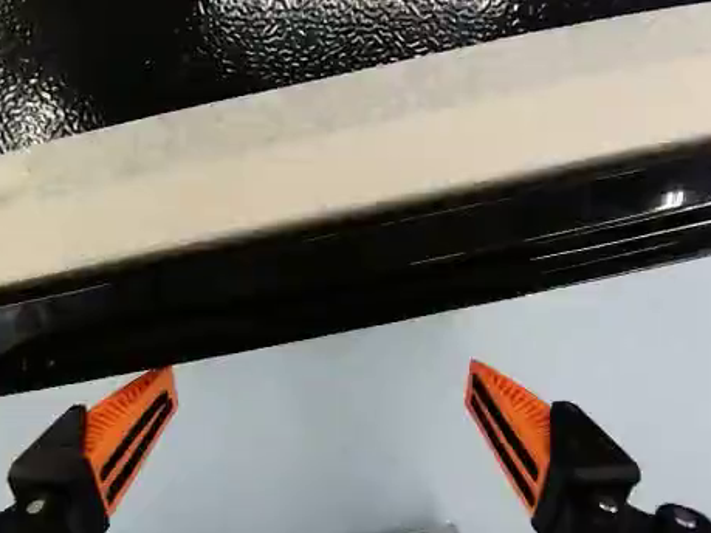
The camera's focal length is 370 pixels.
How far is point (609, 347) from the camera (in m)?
0.884
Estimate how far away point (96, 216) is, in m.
0.137
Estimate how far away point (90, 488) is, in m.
0.116
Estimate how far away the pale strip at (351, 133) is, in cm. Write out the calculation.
True size: about 5.0 cm
Edge pixels: (340, 78), (368, 208)
Size in pixels = sqrt((368 - 340)^2 + (208 - 78)^2) = 133 px
Depth = focal length * true size / size in pixels = 370 * 5.0 / 133 = 13.9 cm
